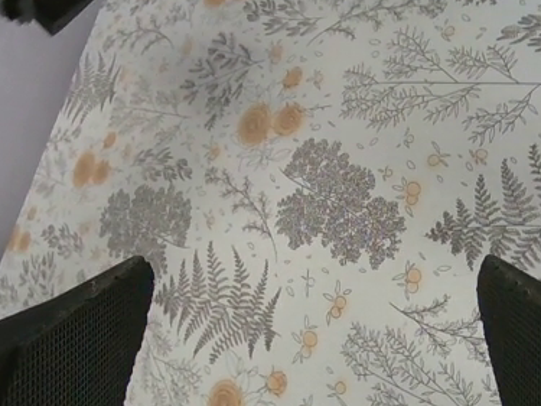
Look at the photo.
**Question:** Please report the distance between the lens and pixel (x=524, y=45). (Unit: cm) Roughly is fine.
**Answer:** 35 centimeters from the camera.

**Question:** How far do you reckon pixel (x=393, y=400) is from pixel (x=524, y=45)? (Unit: cm) Roughly is fine.
**Answer:** About 25 centimeters, straight-line.

**Question:** Could you tell me how far apart pixel (x=185, y=101) and pixel (x=355, y=54) really are? (Unit: cm) Roughly is fine.
**Answer:** Just about 21 centimeters.

**Question:** Pixel (x=46, y=114) or pixel (x=355, y=54), farther from camera?
**Answer:** Pixel (x=46, y=114) is the farther one.

**Question:** I'm trying to tell which is farther from the camera, pixel (x=362, y=55) or pixel (x=185, y=101).
**Answer:** Pixel (x=185, y=101) sits farther back.

